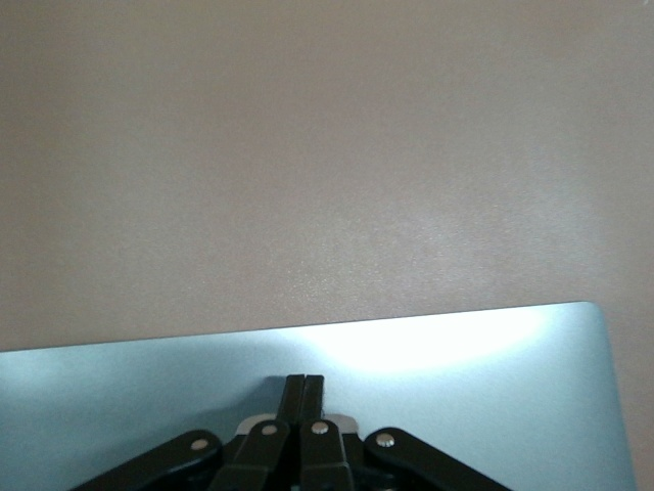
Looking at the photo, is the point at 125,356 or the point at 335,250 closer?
the point at 125,356

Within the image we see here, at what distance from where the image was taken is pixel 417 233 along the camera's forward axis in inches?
8.29

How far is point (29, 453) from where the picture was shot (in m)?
0.163

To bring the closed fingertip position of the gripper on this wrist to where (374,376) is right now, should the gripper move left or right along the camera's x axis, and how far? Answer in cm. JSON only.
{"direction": "right", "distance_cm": 3.2}

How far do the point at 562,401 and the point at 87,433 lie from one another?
0.225 metres

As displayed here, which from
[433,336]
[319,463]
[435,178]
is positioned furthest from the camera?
[435,178]

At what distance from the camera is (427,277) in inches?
8.16

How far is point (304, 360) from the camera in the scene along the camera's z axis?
186 millimetres

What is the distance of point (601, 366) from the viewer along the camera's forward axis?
0.680ft

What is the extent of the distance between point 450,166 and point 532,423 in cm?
14.0

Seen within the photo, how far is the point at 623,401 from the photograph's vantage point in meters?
0.211

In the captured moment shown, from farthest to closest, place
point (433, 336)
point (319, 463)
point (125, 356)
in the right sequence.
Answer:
point (433, 336)
point (125, 356)
point (319, 463)

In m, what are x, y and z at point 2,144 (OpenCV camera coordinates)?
(-0.158, -0.051, 0.190)

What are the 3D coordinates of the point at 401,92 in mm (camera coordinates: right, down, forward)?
(40, -89, 223)

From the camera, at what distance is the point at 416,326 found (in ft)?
0.646

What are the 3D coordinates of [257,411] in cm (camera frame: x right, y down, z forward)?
(-3.3, 7.3, 17.9)

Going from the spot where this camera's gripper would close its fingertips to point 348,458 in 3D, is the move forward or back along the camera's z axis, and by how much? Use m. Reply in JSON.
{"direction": "back", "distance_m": 0.055}

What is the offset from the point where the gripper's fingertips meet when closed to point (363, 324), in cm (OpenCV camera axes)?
(2.6, -2.6, 2.9)

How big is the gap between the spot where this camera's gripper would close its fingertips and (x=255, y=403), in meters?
0.029

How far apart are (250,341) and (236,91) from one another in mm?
130

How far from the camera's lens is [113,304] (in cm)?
18.4

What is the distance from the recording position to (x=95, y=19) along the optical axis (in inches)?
8.12

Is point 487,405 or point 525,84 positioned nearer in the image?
point 487,405

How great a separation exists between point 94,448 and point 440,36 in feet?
0.905

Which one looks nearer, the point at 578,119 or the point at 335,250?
the point at 335,250

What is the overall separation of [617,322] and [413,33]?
0.659 feet

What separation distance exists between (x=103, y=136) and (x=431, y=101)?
17.6 centimetres
